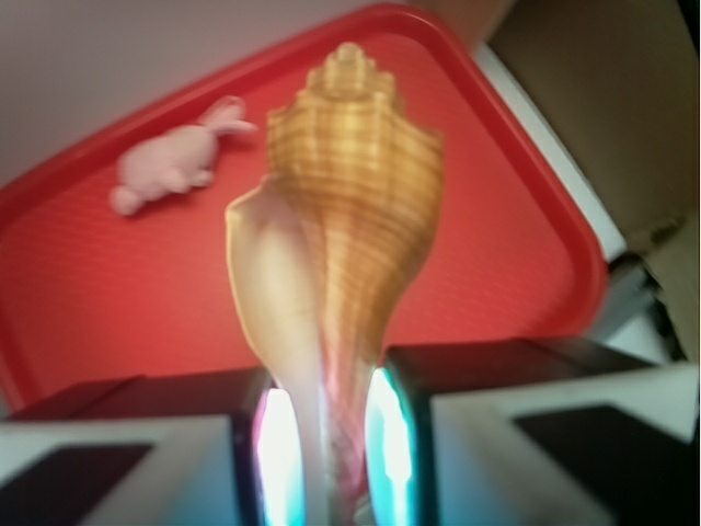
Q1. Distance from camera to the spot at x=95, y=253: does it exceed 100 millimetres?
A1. Yes

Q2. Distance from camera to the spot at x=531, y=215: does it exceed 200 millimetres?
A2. Yes

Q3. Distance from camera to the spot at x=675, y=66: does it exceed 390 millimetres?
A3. No

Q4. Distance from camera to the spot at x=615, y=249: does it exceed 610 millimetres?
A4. No

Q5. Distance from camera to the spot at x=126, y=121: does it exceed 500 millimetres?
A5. No

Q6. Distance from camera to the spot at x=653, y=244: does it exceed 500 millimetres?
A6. No

